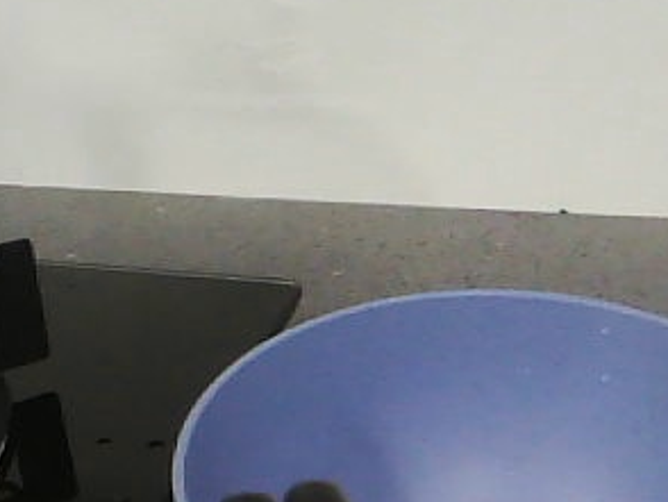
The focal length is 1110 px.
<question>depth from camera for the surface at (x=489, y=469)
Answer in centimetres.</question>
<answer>32.5 centimetres.</answer>
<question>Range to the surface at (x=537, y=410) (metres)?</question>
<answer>0.320 metres.</answer>
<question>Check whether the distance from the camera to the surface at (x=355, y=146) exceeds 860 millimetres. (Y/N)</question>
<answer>N.</answer>
